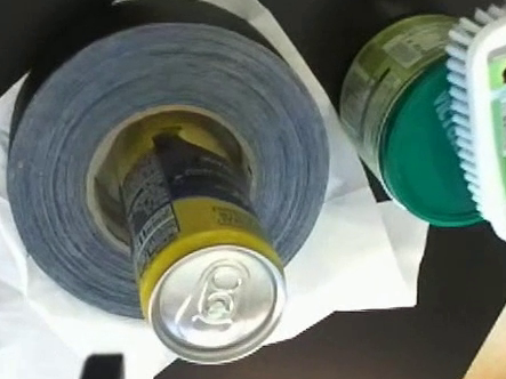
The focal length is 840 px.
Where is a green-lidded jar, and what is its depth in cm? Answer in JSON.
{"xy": [398, 87], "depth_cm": 37.2}
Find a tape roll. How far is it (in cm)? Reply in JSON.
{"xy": [169, 56], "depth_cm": 36.0}
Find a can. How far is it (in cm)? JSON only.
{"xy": [205, 258], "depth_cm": 30.7}
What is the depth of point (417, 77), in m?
0.36
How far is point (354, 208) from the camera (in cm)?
46.4
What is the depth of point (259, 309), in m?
0.32
